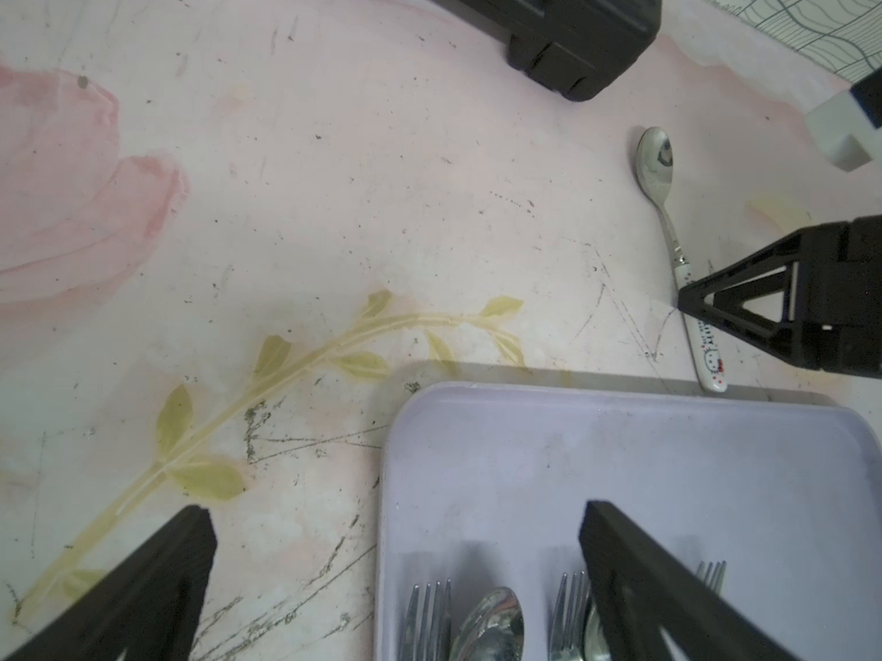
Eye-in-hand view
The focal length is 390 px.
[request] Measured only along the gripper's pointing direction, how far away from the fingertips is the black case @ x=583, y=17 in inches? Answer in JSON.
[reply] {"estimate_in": 8}
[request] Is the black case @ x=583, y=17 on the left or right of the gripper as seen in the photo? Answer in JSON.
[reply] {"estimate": "right"}
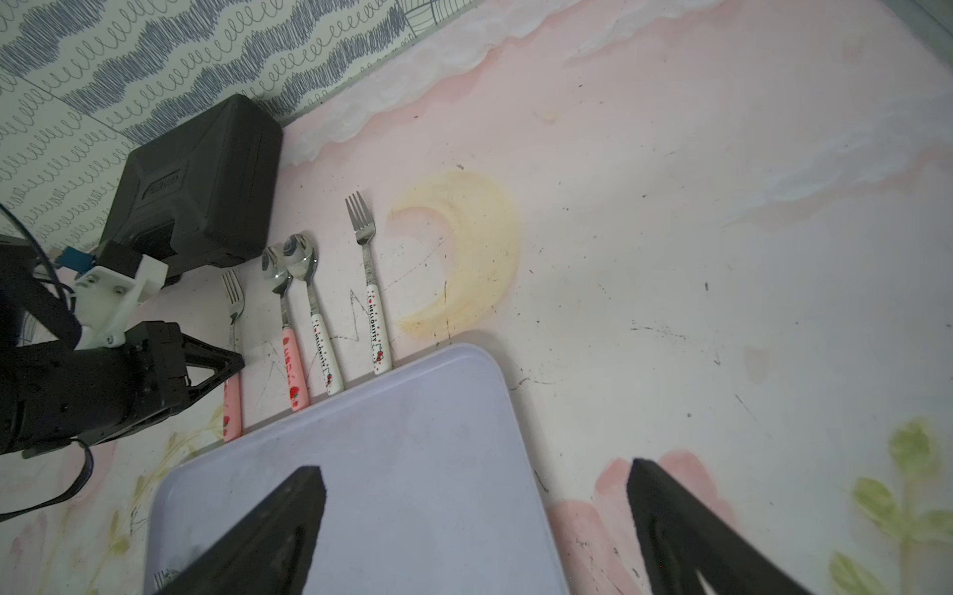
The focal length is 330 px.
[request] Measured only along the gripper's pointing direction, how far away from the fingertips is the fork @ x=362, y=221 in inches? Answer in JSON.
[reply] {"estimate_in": 11}
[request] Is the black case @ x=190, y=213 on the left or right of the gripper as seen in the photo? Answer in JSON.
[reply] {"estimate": "left"}
